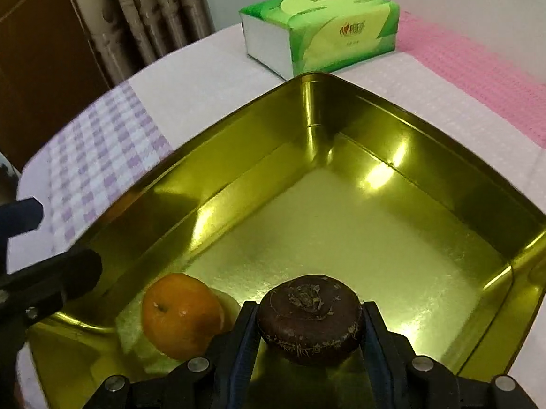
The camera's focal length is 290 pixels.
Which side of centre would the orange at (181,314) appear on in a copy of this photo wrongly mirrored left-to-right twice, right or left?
left
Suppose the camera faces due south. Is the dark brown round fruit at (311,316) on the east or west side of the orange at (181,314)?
west
